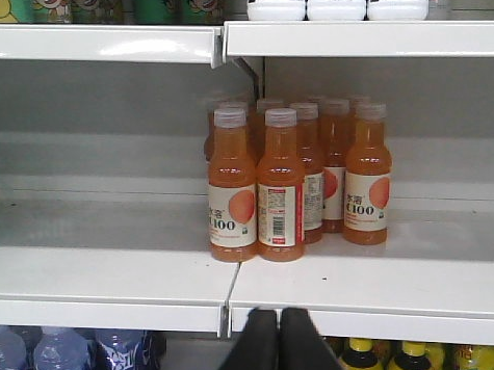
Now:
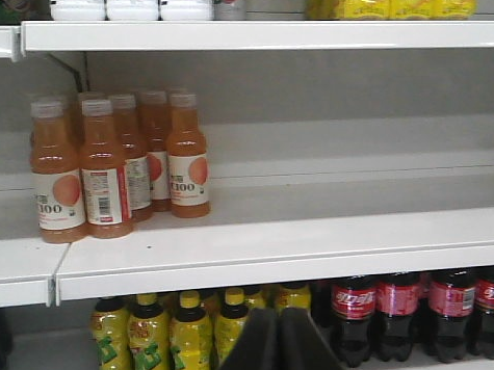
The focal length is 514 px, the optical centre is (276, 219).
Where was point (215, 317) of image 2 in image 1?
[388, 365]
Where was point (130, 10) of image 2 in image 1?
[334, 9]
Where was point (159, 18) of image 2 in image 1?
[365, 17]
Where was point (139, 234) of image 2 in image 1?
[310, 259]
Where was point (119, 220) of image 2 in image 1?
[291, 243]
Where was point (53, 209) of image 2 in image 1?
[227, 225]
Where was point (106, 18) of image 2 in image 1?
[306, 17]
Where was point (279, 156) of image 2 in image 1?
[468, 178]
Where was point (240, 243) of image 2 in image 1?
[430, 286]
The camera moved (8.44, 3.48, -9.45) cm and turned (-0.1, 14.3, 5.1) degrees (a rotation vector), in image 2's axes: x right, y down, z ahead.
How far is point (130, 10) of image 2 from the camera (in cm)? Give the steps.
Match in image 1: (334, 9)
Lens distortion: small
With the camera's turn undone = (334, 9) rotated by (0.1, -14.3, -5.1) degrees = (186, 8)
Parallax in x = 186 − 130 = 56 px
Pixels from centre = 186 − 276 = -90 px
Depth = (focal length × move right − pixels from centre × move ahead) / parallax = (514 × 8.44 − (-90) × (-9.45)) / 56 = (4338.16 − 850.5) / 56 = 3487.66 / 56 = 62.3 cm
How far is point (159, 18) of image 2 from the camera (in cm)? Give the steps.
Match in image 1: (365, 17)
Lens distortion: small
With the camera's turn undone = (365, 17) rotated by (0.1, -14.3, -5.1) degrees = (218, 16)
Parallax in x = 218 − 159 = 59 px
Pixels from centre = 218 − 276 = -58 px
Depth = (focal length × move right − pixels from centre × move ahead) / parallax = (514 × 8.44 − (-58) × (-9.45)) / 59 = (4338.16 − 548.1) / 59 = 3790.06 / 59 = 64.2 cm
